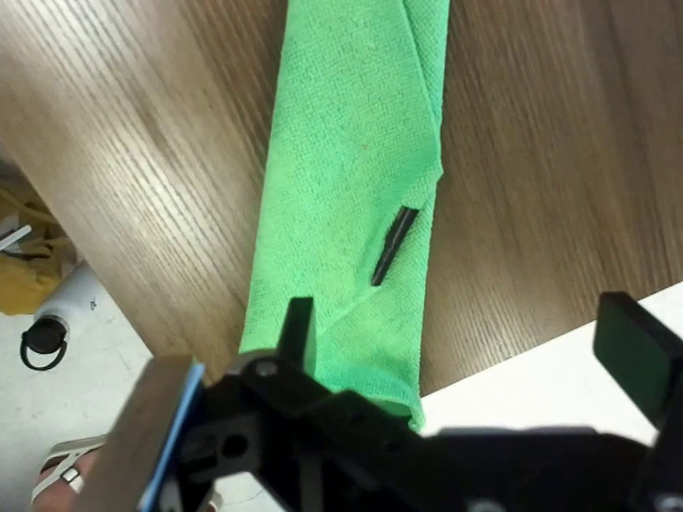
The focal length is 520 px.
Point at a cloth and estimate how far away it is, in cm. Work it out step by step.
Location: (352, 164)
Endpoints: (262, 201), (432, 214)
Size in pixels = √((432 − 262)² + (214 − 201)²) = 170 px
True size ≈ 9.1 cm
Distance from the camera = focal length × true size ÷ size in pixels = 520 × 9.1 ÷ 170 = 27.8 cm
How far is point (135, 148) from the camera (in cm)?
25.7
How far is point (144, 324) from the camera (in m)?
0.29
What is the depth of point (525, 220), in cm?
29.9
